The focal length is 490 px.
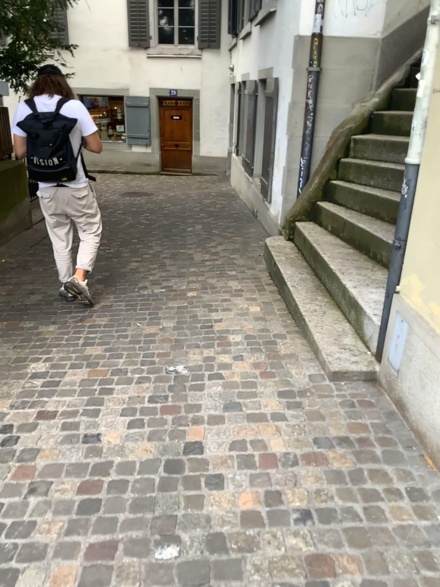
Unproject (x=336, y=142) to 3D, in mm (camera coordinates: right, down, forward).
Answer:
(1151, -1416, 4746)

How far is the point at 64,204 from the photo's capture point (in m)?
3.65

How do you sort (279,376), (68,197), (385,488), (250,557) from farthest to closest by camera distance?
(68,197) → (279,376) → (385,488) → (250,557)

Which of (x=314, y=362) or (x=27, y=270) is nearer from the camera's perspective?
(x=314, y=362)

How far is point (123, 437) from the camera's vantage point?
2.24 m

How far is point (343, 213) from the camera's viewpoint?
440 cm

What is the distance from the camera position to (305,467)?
6.61 ft

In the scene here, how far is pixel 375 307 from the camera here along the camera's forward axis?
2.92 m

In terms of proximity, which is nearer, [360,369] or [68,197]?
[360,369]

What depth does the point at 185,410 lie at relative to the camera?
245cm

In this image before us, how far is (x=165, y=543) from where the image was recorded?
167cm

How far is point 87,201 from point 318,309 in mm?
1918

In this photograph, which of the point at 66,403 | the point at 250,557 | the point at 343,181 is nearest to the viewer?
the point at 250,557

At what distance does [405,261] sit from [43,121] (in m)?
2.52

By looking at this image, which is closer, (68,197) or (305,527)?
(305,527)

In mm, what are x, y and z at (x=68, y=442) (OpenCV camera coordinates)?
(-685, 708, 2213)

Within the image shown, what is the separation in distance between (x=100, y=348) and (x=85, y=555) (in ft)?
5.31

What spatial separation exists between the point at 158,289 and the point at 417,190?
2.48 metres

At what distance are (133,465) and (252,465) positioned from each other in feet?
1.66

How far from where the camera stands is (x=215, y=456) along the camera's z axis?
2.10m

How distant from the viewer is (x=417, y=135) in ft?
7.38

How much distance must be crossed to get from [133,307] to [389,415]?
7.03ft

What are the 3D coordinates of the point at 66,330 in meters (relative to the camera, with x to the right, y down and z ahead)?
(-1.07, 0.30, 3.41)
